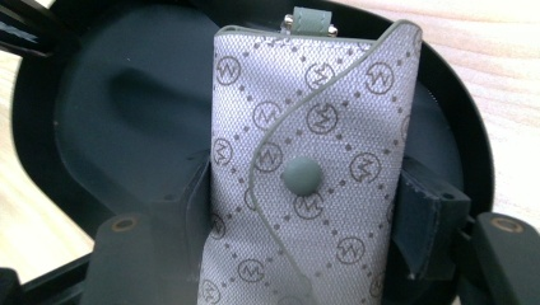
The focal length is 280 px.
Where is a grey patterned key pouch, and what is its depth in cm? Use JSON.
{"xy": [313, 92], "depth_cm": 7.2}
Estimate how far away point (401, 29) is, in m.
0.070
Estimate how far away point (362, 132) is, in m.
0.073
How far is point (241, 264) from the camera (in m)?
0.083
